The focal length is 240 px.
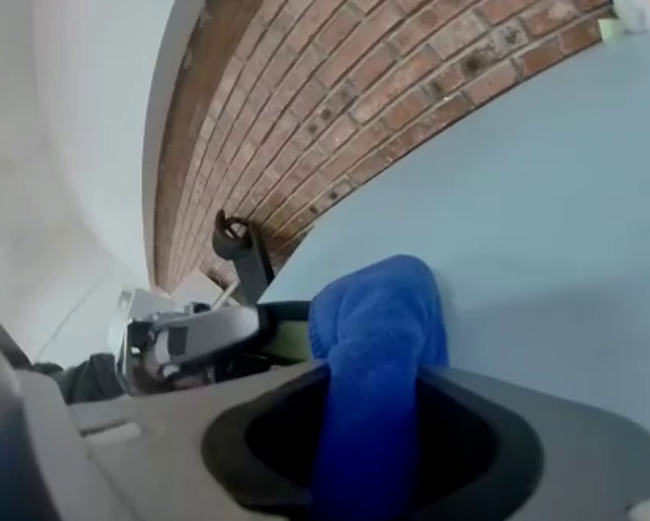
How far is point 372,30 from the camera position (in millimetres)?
363

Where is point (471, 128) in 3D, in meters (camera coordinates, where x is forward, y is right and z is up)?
(0.336, 0.254, 0.240)

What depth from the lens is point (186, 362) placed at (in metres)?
0.15

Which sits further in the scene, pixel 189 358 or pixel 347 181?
pixel 347 181

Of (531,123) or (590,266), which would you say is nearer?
(590,266)

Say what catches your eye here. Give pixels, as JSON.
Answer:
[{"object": "blue cloth", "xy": [372, 314]}]

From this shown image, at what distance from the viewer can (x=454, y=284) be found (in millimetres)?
159

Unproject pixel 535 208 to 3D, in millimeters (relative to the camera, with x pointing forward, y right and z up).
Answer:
(133, 157, 38)

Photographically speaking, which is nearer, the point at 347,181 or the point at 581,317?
the point at 581,317

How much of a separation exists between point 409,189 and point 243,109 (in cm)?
59.6

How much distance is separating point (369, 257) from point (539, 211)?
0.20m

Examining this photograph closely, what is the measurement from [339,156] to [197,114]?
1.847 ft

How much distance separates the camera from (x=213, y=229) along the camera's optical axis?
123.9 cm

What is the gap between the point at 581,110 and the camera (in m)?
0.13

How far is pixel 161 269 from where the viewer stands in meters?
2.48

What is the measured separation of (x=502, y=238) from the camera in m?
0.15

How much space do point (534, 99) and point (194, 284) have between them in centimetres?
179.6

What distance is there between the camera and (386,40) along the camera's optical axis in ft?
1.20
